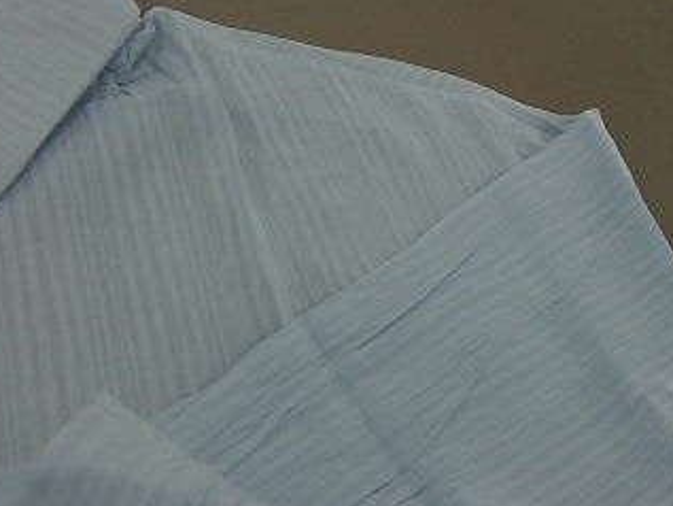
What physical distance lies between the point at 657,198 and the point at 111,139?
0.753 feet

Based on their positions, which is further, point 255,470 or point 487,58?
point 487,58

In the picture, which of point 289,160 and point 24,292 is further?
point 289,160

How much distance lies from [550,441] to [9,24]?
0.244 m

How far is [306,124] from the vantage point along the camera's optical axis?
0.386 m

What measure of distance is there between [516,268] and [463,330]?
4.0 cm

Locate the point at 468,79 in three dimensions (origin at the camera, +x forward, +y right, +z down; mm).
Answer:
(427, 58, -76)

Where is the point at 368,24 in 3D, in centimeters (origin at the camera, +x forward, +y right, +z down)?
(42.8, 1.4, -10.0)

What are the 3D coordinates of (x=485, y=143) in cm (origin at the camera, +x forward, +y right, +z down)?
(40.8, 6.2, -4.6)

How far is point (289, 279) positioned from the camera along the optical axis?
0.345 meters

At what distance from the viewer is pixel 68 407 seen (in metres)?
0.300

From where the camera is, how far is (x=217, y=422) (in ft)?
1.012

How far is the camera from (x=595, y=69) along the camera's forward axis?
0.458 metres

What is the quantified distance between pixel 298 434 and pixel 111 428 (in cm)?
9.5

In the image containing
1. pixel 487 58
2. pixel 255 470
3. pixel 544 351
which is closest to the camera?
pixel 255 470

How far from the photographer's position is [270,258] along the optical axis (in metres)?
0.346

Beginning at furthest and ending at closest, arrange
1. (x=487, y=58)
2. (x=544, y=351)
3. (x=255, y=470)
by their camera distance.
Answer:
1. (x=487, y=58)
2. (x=544, y=351)
3. (x=255, y=470)

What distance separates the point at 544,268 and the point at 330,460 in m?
0.122

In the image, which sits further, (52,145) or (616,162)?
(616,162)

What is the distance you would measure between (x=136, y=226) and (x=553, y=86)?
206mm

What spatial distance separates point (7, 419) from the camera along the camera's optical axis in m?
0.293

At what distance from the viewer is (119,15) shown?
0.382 meters

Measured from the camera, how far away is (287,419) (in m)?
0.315
